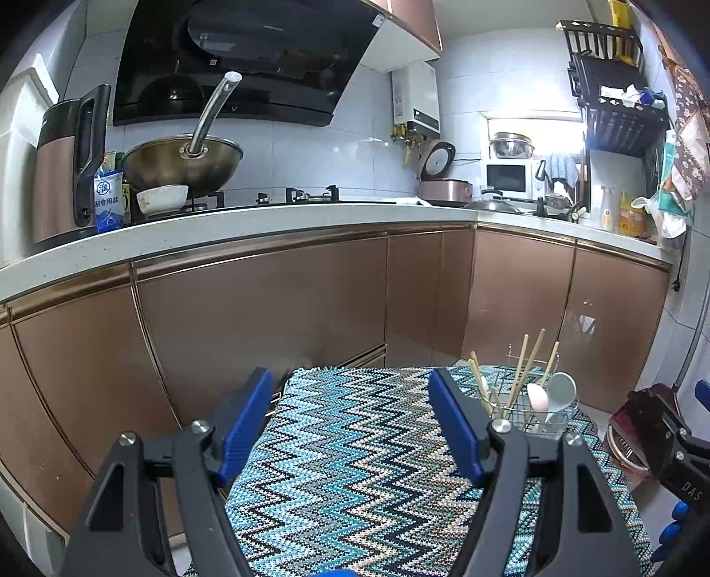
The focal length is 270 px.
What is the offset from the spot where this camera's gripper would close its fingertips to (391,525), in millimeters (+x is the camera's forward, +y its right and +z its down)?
(108, 48, 235)

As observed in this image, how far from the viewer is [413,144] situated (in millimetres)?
1420

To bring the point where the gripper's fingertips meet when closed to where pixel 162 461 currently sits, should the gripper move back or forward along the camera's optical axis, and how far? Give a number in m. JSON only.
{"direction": "back", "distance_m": 0.070}

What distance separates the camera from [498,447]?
68 millimetres

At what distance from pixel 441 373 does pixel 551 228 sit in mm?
1043

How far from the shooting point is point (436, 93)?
1.322 metres

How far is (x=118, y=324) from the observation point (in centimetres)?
29.6

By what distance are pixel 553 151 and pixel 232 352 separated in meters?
1.508

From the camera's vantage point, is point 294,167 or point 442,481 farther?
point 294,167

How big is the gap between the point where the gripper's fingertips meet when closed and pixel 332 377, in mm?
429

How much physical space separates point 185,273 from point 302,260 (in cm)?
22.5

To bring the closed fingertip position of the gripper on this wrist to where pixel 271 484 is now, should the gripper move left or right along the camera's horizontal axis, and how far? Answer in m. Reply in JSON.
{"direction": "left", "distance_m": 0.108}

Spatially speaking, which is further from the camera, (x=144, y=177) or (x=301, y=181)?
(x=301, y=181)

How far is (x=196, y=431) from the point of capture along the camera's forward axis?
72 millimetres

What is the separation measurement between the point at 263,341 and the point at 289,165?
0.821m

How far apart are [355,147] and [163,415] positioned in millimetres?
1334

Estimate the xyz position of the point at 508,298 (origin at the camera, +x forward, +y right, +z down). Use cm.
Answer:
(100.8, 65.7, -0.3)

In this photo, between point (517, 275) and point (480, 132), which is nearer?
point (517, 275)

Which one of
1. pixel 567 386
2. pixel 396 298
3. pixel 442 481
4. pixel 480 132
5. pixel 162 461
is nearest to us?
pixel 162 461

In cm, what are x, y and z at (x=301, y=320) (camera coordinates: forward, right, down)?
(54.7, -10.1, 4.3)

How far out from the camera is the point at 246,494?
0.274m

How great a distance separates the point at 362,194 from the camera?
1315mm

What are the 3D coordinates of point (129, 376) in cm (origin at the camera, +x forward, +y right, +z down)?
(31.6, -35.7, 12.4)

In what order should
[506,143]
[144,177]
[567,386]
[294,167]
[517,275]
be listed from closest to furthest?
1. [567,386]
2. [144,177]
3. [517,275]
4. [294,167]
5. [506,143]

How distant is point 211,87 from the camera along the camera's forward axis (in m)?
0.596

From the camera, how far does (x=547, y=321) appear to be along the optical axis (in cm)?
89.0

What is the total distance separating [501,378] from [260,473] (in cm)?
48.5
